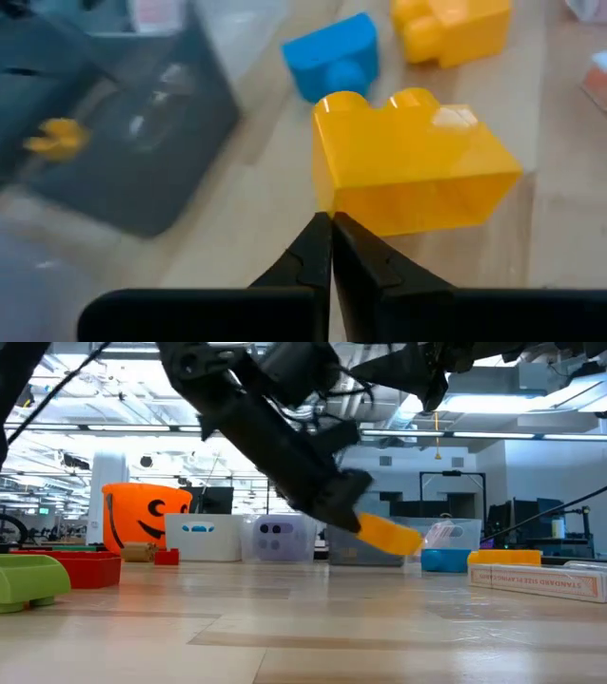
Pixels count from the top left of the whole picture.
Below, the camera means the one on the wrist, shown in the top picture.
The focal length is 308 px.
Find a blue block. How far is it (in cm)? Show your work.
Location: (334, 58)
Edges: (295, 81), (377, 49)
Apparent span = sqrt((377 - 295)^2 + (81 - 49)^2) = 88 px
Real span ≈ 5.7 cm
Depth = focal length * real span / apparent span = 308 * 5.7 / 88 = 20.0 cm
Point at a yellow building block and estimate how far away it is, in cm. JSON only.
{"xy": [409, 162], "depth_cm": 11.4}
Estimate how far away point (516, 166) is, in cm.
11.2
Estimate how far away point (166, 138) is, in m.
0.173
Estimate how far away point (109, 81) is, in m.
0.306
